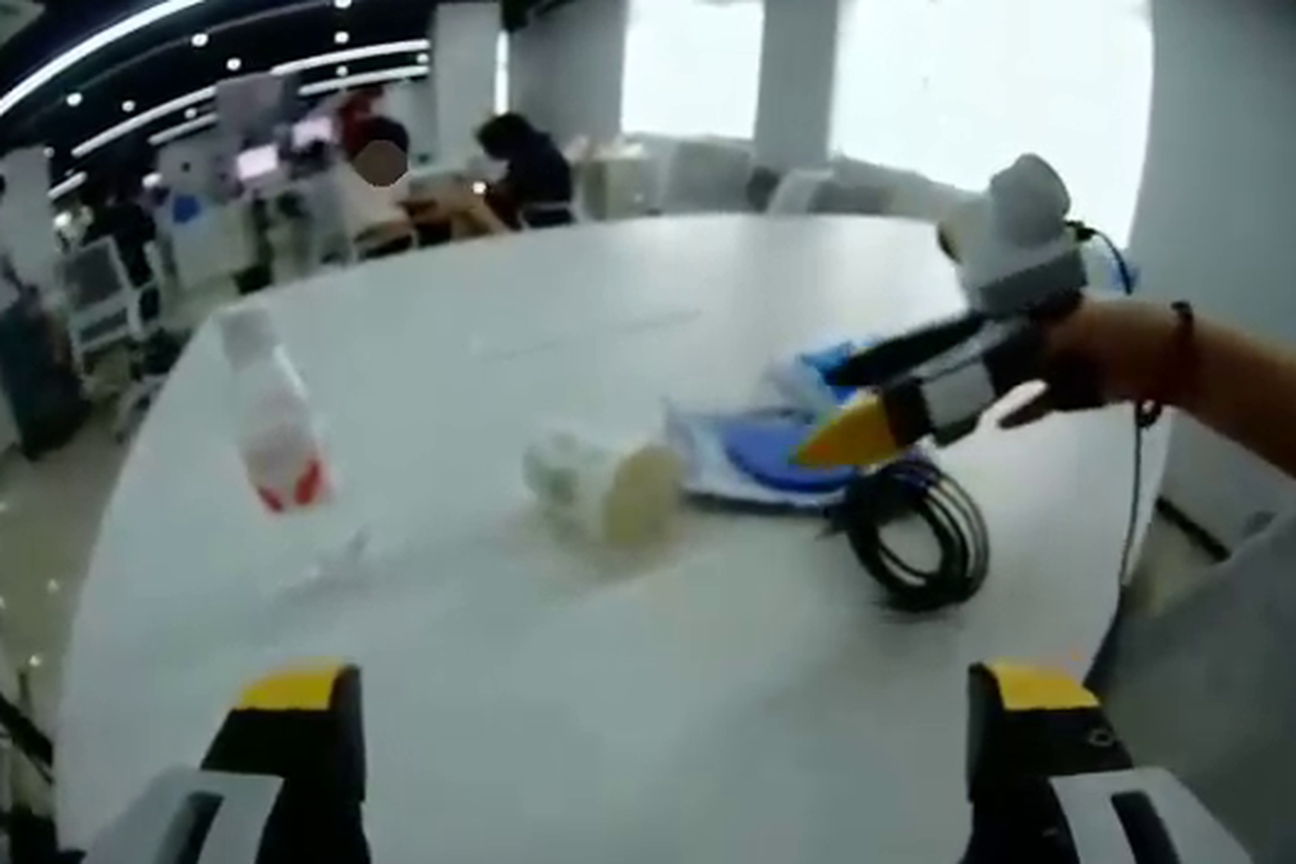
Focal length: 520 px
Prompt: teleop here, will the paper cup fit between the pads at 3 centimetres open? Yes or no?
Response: no

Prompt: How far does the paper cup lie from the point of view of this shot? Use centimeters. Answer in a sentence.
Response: The range from the camera to the paper cup is 28.8 centimetres.

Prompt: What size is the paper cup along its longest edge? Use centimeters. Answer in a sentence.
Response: The span of the paper cup along its longest direction is 9.7 centimetres.

